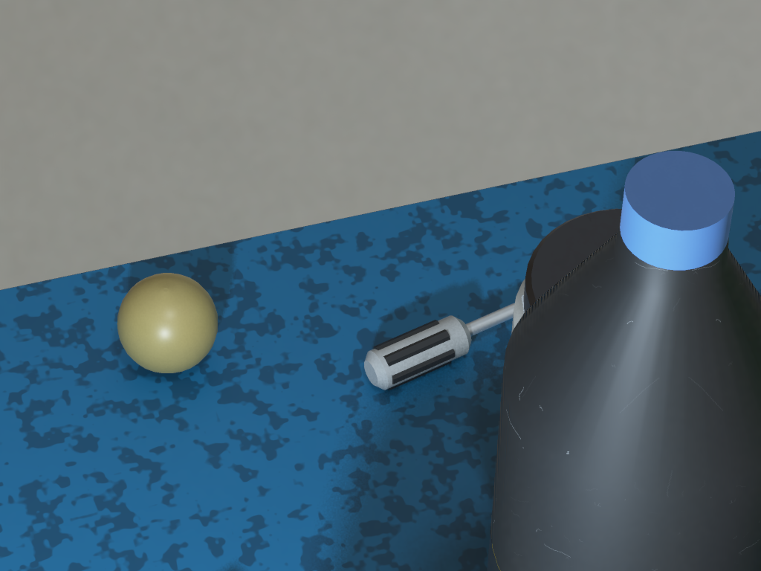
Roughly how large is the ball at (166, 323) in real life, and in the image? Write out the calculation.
Real span ≈ 3.9 cm
Edges: (117, 323), (217, 323)
Span in the image = 217 − 117 = 100 px
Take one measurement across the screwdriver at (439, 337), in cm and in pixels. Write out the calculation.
Real span ≈ 1.8 cm
Edges: (432, 320), (450, 362)
Span in the image = √((450 − 432)² + (362 − 320)²) = 46 px
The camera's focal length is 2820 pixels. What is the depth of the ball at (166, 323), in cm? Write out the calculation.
Distance from the camera = focal length × real span ÷ span in the image = 2820 × 3.9 ÷ 100 = 110.0 cm
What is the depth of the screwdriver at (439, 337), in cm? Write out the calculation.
Distance from the camera = focal length × real span ÷ span in the image = 2820 × 1.8 ÷ 46 = 110.3 cm
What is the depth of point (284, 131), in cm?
237.3
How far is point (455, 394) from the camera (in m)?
1.12
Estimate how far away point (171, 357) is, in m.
1.10
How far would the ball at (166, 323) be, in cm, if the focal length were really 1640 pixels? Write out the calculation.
Distance from the camera = focal length × real span ÷ span in the image = 1640 × 3.9 ÷ 100 = 64.0 cm
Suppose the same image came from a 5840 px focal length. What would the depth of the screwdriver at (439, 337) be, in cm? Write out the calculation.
Distance from the camera = focal length × real span ÷ span in the image = 5840 × 1.8 ÷ 46 = 228.5 cm
